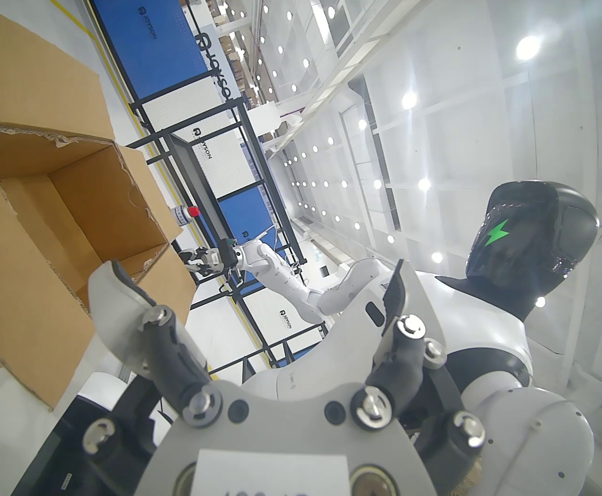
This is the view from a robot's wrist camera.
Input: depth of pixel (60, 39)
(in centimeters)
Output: 150.8 cm
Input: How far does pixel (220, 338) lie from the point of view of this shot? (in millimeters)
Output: 2389 mm
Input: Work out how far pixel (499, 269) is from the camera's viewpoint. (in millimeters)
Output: 435 mm
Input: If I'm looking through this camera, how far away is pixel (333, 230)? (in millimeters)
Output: 7532 mm
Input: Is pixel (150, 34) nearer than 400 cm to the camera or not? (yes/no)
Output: yes
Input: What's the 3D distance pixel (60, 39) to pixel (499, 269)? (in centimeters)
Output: 314.8 cm
